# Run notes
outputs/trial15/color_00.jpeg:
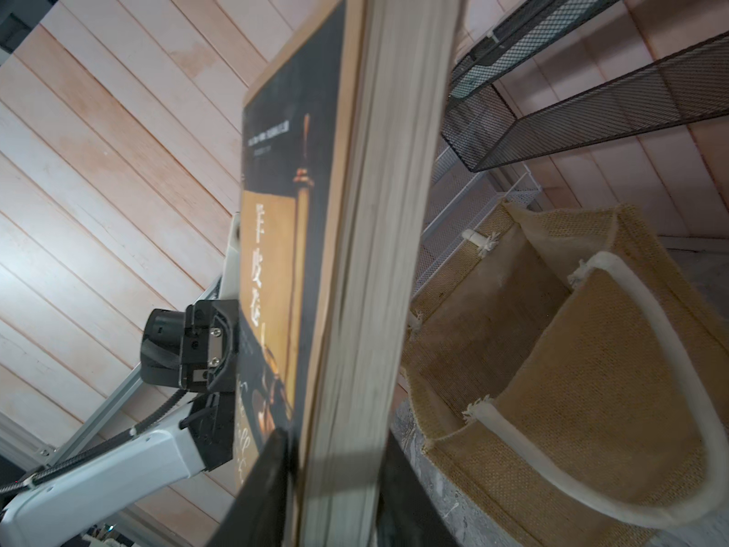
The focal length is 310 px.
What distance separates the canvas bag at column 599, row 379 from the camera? approx. 28.0 cm
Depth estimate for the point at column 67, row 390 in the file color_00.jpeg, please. approx. 53.1 cm
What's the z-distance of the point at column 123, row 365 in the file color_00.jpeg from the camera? approx. 54.9 cm
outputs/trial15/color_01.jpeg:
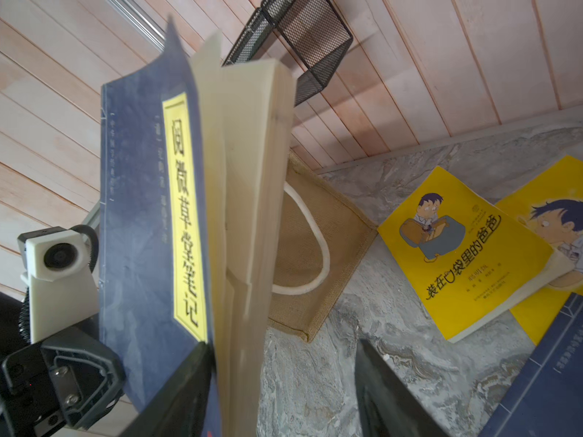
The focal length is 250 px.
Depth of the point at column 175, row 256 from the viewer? approx. 10.9 cm
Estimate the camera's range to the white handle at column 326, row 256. approx. 37.2 cm
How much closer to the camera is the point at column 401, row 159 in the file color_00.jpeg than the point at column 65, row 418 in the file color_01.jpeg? 10.1 cm
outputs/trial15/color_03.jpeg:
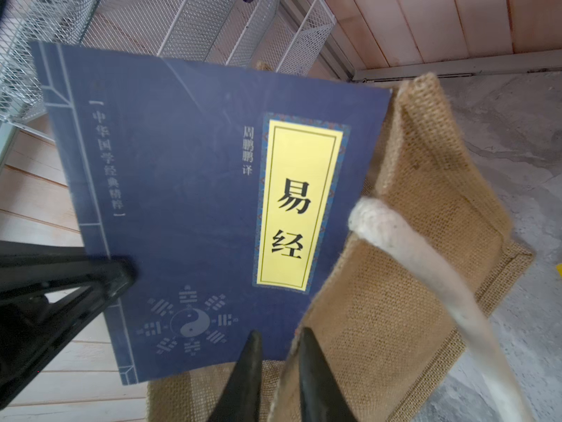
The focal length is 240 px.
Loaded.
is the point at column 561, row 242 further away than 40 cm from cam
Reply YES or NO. NO
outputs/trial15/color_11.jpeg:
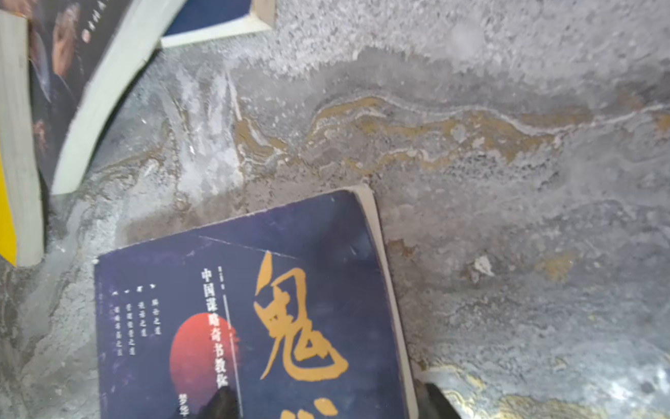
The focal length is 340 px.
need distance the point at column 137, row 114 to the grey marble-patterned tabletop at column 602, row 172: approx. 21.0 cm
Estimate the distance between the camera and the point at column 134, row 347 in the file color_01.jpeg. approx. 14.7 cm
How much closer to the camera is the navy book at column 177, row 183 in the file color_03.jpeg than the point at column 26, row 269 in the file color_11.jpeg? 13.8 cm
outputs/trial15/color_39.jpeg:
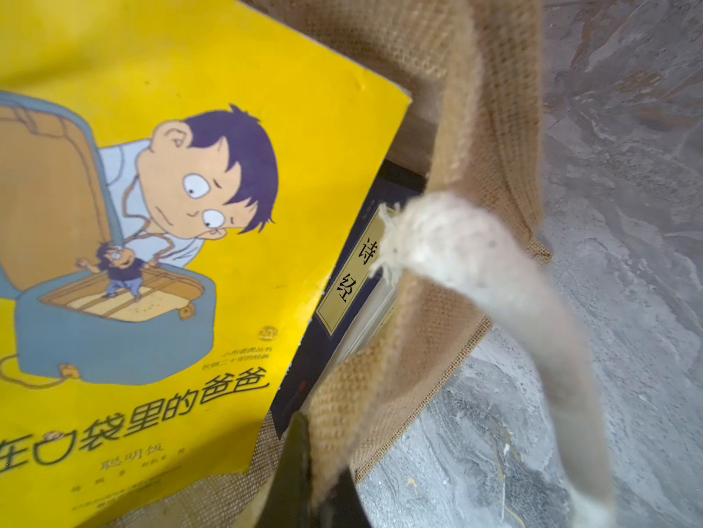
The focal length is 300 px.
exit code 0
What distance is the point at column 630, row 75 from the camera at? approx. 26.4 cm
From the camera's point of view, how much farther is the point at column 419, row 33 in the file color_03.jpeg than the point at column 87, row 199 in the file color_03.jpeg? approx. 24.5 cm
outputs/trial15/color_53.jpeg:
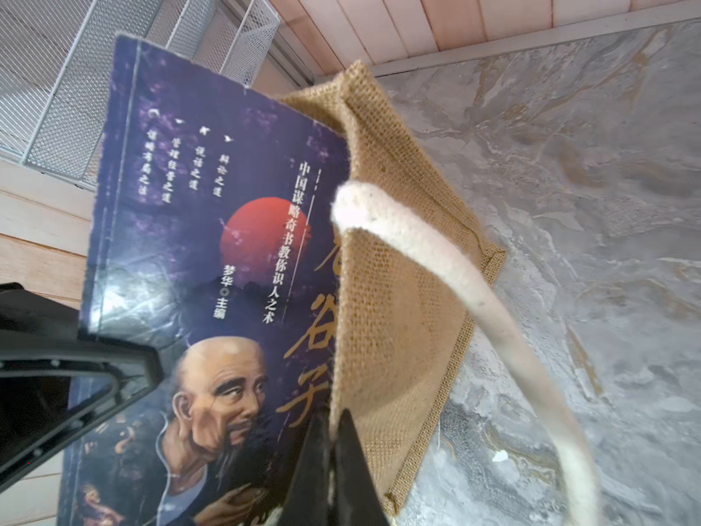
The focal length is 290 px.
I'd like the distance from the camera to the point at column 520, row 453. approx. 24.6 cm
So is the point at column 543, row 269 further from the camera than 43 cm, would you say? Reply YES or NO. NO
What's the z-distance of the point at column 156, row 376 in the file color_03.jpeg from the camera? approx. 13.2 cm
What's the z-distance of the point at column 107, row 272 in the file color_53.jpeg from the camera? approx. 9.7 cm
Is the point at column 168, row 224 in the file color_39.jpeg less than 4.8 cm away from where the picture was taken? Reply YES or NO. NO
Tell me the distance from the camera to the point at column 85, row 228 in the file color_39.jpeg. approx. 7.0 cm
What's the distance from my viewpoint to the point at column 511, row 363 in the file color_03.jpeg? approx. 20.2 cm
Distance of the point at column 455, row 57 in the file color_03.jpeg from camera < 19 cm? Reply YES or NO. NO
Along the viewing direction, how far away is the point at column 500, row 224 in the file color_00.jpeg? approx. 40.7 cm
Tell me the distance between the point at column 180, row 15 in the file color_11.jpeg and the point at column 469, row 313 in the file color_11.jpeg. approx. 17.1 cm
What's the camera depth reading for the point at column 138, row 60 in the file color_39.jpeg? approx. 6.0 cm
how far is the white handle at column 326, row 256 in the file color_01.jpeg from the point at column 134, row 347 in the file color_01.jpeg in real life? approx. 26.9 cm
